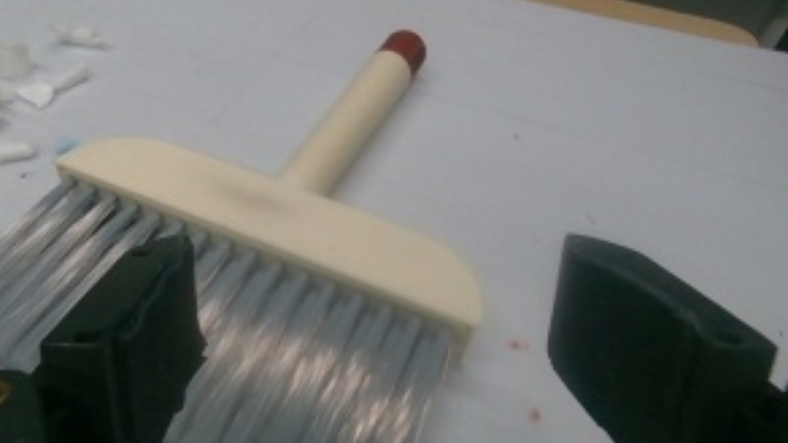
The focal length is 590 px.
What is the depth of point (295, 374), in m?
0.177
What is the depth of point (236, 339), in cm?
18.3
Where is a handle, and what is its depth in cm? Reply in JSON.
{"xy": [346, 128], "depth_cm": 25.7}
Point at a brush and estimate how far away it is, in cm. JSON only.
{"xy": [338, 301], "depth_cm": 19.4}
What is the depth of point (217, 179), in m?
0.213
